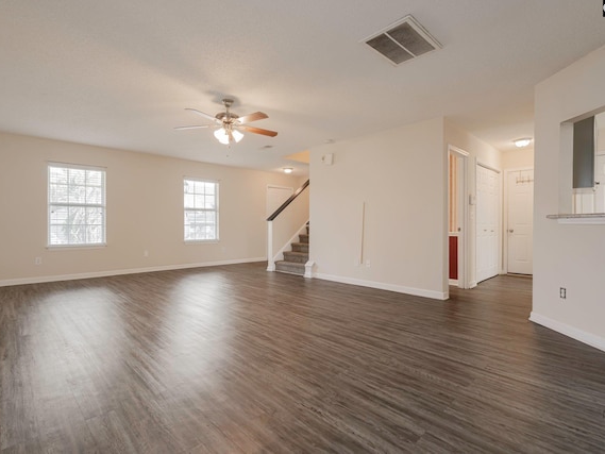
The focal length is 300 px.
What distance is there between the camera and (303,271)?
639cm

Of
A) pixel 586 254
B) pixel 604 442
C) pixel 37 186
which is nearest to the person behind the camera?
pixel 604 442

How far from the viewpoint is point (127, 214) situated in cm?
638

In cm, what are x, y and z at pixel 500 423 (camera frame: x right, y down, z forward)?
(108, 107, 165)

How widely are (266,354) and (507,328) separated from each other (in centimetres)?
258

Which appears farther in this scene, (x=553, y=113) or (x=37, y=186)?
(x=37, y=186)

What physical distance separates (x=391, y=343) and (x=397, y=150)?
3.20 metres

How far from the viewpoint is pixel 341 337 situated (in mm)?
2879

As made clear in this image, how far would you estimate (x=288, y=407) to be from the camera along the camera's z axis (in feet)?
5.78

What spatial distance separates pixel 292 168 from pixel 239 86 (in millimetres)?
5331

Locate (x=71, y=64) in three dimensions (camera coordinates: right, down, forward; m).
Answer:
(-2.26, -1.59, 2.84)

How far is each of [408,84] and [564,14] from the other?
1311mm

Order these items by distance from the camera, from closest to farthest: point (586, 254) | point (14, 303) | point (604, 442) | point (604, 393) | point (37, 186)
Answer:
point (604, 442), point (604, 393), point (586, 254), point (14, 303), point (37, 186)

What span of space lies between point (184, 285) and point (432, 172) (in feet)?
14.8

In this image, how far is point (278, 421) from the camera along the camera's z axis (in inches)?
64.4

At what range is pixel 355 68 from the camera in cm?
298

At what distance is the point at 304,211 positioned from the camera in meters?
8.22

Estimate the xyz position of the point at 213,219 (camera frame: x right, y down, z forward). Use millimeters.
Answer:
(-2414, -200, 7936)

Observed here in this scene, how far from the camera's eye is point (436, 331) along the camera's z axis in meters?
3.08

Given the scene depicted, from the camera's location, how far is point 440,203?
14.3ft

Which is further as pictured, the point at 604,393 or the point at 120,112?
the point at 120,112

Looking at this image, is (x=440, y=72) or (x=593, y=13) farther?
(x=440, y=72)

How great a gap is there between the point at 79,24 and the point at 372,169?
420cm
